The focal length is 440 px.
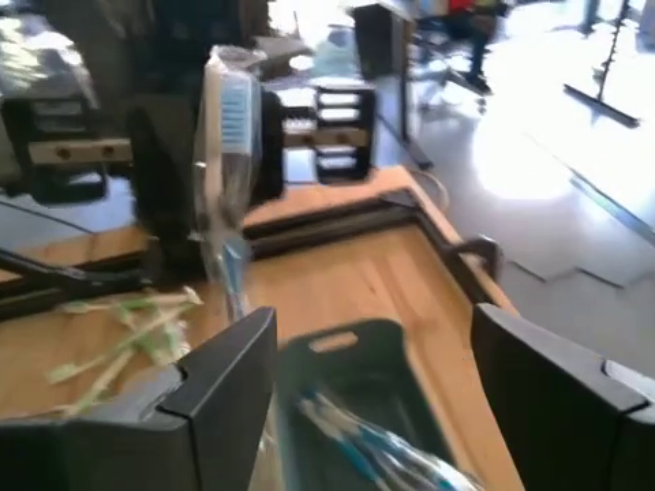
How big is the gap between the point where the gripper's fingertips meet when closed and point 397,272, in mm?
518

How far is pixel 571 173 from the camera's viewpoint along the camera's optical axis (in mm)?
2251

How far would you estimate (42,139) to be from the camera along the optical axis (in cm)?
21.8

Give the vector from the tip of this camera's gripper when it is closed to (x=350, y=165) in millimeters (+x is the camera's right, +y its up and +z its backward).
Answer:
(0, 65, -148)

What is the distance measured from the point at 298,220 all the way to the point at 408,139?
213.0 cm

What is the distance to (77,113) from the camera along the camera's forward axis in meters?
0.22

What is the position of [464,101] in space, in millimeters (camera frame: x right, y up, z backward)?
(972, 1019, -3087)

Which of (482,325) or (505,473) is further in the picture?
(505,473)

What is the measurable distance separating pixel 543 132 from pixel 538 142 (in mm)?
126

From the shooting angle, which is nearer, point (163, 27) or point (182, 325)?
point (163, 27)

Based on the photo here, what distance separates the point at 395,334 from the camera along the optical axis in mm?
452

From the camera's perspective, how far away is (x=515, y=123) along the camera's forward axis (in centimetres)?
274.2

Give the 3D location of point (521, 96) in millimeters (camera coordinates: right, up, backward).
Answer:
(1358, 1043, -3025)

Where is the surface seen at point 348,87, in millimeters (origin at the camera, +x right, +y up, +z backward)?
(12, 85, -237)

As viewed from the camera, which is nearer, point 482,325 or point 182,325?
point 482,325

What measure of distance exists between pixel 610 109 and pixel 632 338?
73.93 inches

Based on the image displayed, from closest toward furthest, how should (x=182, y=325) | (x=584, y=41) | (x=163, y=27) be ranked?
(x=163, y=27) → (x=182, y=325) → (x=584, y=41)

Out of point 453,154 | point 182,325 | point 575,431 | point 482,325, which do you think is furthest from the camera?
point 453,154

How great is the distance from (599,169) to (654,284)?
33.75 inches

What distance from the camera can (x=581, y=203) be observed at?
2.05 m

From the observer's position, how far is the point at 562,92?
9.879 feet

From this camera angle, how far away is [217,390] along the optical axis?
0.217 feet

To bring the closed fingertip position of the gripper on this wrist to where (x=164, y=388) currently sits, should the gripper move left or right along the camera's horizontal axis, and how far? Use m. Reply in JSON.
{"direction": "left", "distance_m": 0.038}

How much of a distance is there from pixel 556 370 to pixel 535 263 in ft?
6.22

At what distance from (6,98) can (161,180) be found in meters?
0.08

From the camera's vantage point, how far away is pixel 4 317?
24.93 inches

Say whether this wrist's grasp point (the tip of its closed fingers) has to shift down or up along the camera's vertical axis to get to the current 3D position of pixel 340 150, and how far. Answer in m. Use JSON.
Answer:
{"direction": "up", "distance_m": 0.073}
